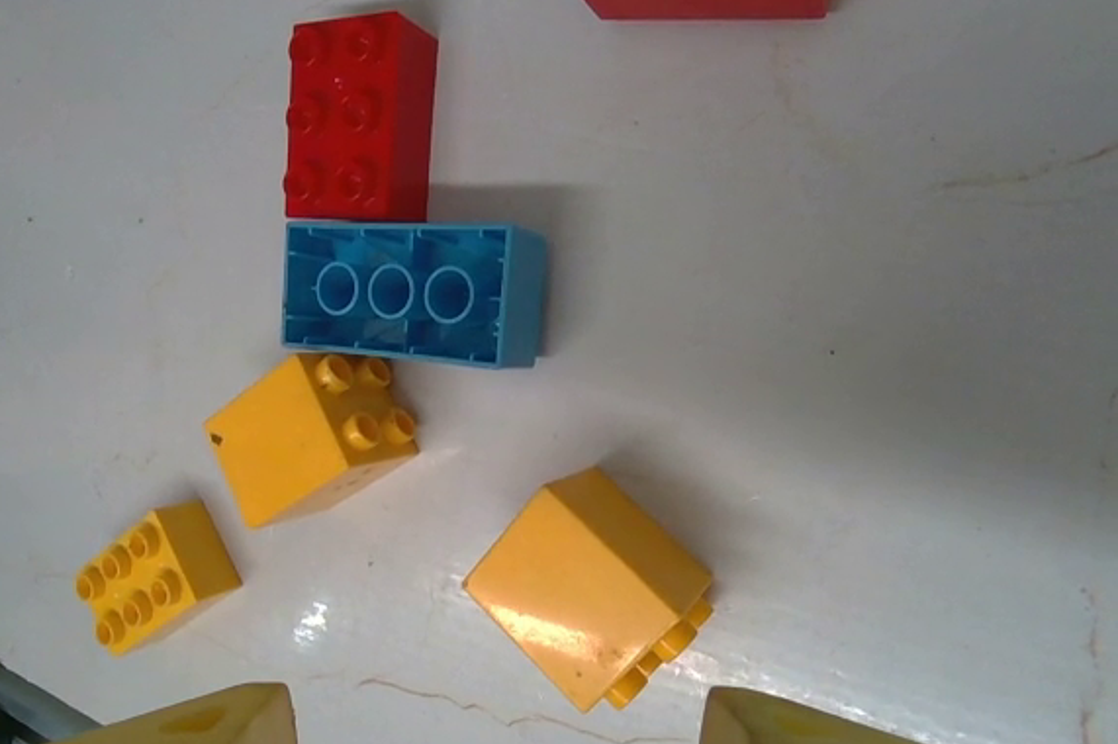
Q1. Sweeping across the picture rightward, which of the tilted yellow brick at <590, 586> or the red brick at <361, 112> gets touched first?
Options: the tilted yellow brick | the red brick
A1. the red brick

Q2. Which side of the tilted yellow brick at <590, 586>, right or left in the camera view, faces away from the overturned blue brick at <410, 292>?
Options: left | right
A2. right

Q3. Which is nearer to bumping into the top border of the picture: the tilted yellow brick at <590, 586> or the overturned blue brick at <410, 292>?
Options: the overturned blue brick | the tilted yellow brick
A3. the overturned blue brick

